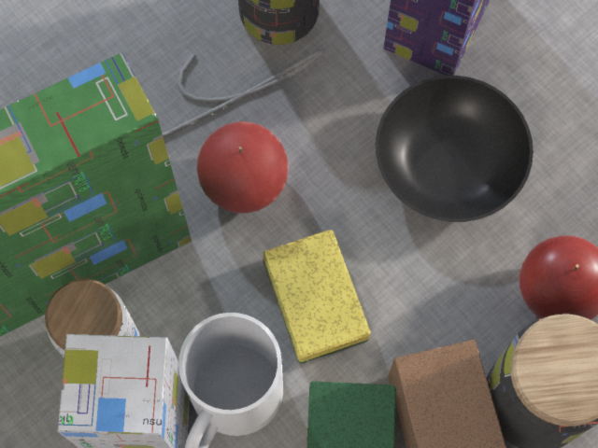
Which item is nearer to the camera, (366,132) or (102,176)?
(102,176)

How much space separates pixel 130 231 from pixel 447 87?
1.034 ft

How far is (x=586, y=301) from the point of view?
3.251ft

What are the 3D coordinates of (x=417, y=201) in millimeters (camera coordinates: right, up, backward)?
(102, 20, -1065)

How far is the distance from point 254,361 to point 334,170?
7.35 inches

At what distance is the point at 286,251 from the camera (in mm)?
1041

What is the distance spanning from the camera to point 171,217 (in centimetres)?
99.0

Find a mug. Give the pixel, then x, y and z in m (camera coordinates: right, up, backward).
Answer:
(231, 376), at (-0.057, -0.128, -1.030)

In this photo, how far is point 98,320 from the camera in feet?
3.048

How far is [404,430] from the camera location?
3.309 ft

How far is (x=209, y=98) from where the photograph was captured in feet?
3.636

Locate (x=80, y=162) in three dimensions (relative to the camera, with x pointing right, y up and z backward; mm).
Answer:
(-144, 40, -811)

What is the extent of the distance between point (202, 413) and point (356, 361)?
0.166m

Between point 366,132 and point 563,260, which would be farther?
point 366,132

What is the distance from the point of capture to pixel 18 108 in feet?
2.659

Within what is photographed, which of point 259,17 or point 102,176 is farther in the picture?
point 259,17

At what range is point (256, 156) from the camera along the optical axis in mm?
1020

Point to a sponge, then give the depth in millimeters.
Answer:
(316, 296), 1029 millimeters

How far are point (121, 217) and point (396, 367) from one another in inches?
9.59
